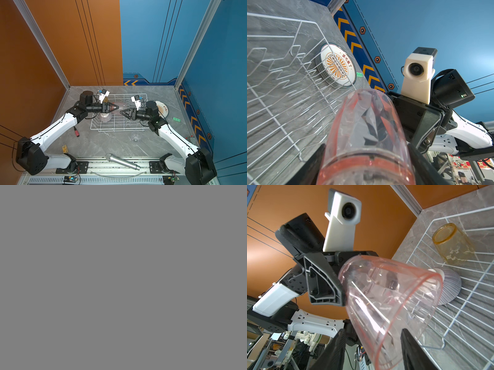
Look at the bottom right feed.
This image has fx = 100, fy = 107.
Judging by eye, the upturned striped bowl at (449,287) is 10.1 in from the camera.
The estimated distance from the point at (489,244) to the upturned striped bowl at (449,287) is 6.7 in.
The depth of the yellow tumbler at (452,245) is 10.5 in.
